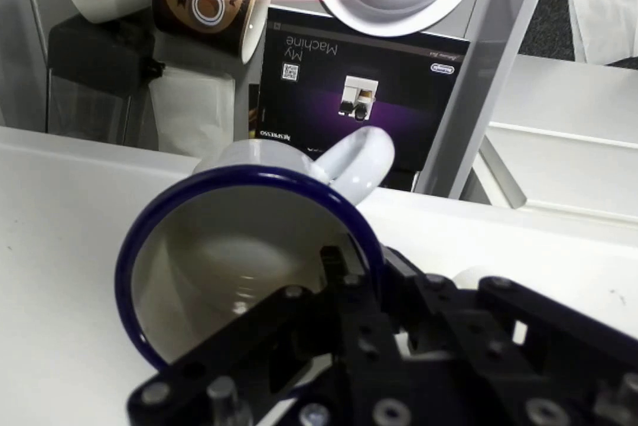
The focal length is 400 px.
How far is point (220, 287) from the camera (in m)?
0.201
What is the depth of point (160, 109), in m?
0.477
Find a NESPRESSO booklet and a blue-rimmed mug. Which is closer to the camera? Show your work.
NESPRESSO booklet: pixel (348, 78), depth ≈ 44.8 cm
Blue-rimmed mug: pixel (227, 237), depth ≈ 19.7 cm
Depths: 19.7 < 44.8
Closer to the camera: blue-rimmed mug
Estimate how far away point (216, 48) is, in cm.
38.5
